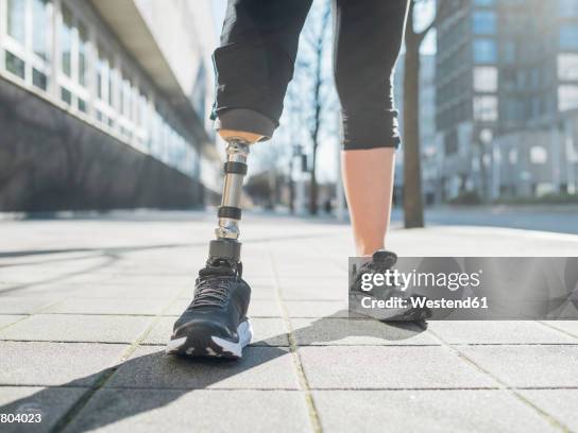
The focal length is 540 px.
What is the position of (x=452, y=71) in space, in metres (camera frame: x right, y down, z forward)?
(18.72, -16.64, 61.71)

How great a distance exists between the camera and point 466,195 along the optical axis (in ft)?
119

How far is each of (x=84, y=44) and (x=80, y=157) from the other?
344cm

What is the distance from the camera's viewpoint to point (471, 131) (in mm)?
55556

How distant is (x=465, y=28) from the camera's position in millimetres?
58337

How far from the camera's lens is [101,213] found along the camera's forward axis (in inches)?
631

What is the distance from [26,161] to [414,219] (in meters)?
7.61

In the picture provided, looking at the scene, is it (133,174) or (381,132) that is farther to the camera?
(133,174)

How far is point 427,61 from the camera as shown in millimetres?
71214

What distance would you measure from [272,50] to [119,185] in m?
16.9

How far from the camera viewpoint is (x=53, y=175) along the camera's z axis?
12.1m

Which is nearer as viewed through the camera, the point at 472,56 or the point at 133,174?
the point at 133,174

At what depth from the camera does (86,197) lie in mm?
14589

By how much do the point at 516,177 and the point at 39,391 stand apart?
2252 inches

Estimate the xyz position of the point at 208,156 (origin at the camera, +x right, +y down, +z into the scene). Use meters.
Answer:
(-7.89, -5.90, 52.92)

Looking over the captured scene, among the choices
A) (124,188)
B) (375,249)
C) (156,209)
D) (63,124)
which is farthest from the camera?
(156,209)

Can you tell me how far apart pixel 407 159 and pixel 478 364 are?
836cm

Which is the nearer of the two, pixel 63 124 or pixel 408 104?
pixel 408 104

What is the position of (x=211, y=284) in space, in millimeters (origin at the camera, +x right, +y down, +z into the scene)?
(-230, 205, 1611)

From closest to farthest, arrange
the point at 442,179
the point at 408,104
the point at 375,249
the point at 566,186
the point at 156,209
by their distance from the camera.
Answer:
the point at 375,249, the point at 408,104, the point at 156,209, the point at 566,186, the point at 442,179

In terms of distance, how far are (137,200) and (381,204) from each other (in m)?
19.1

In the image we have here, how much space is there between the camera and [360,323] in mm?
1912

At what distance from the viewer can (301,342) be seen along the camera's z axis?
1.64 m
